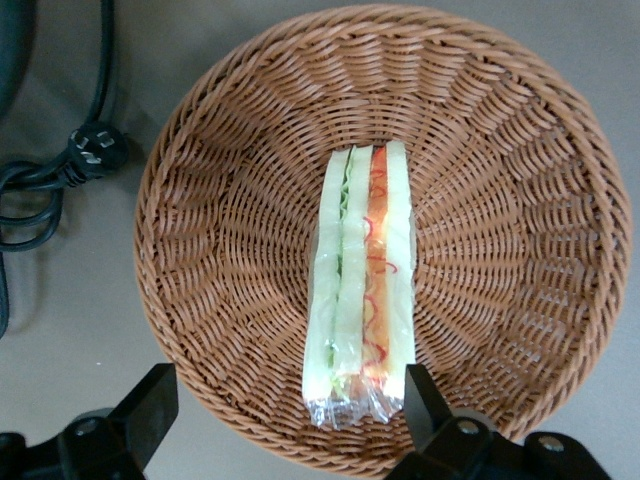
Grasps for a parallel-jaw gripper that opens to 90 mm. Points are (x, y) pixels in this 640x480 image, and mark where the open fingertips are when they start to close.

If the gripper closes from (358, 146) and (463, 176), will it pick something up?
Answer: No

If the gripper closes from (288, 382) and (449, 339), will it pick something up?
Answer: Yes

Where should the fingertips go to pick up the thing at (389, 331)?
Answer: [[278, 320], [441, 343]]

